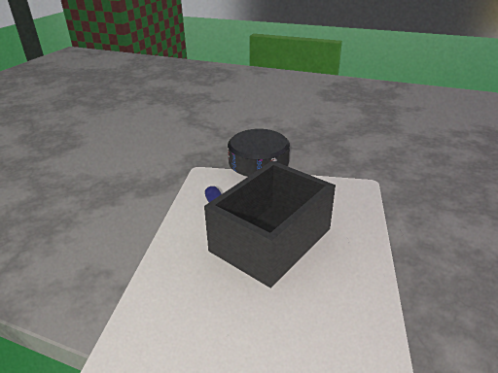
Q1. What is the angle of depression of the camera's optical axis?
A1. 34 degrees

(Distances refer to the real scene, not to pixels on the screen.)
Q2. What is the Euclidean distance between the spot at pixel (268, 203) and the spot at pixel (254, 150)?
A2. 0.090 metres

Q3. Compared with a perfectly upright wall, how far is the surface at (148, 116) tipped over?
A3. 90 degrees

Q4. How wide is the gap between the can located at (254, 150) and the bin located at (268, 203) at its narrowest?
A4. 0.052 metres

